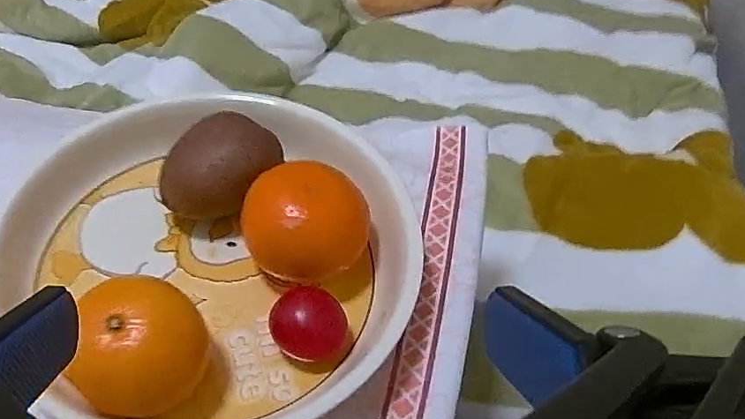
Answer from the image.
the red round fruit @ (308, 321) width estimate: 3 cm
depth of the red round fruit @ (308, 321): 26 cm
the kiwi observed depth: 31 cm
